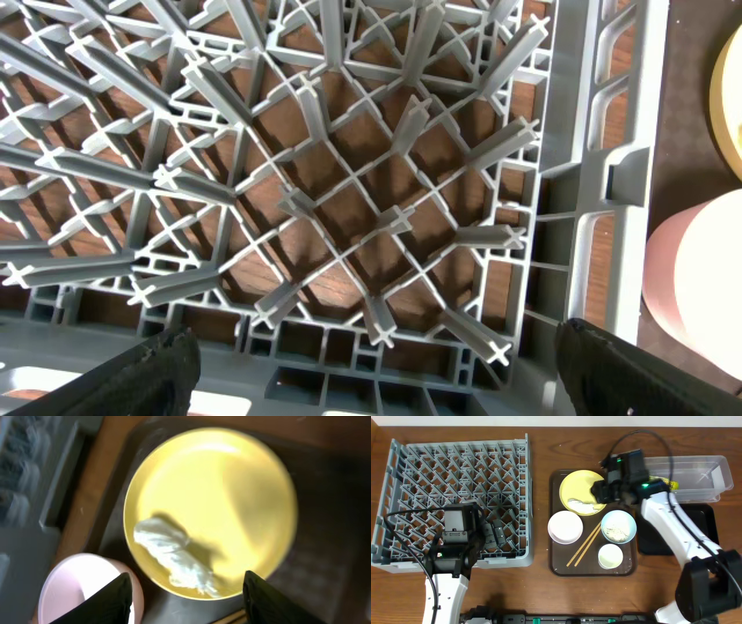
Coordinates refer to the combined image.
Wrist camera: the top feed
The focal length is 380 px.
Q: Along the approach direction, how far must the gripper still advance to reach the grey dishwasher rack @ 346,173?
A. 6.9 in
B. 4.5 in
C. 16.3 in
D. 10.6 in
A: A
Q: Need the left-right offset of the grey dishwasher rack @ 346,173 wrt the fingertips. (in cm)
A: left 1.8 cm
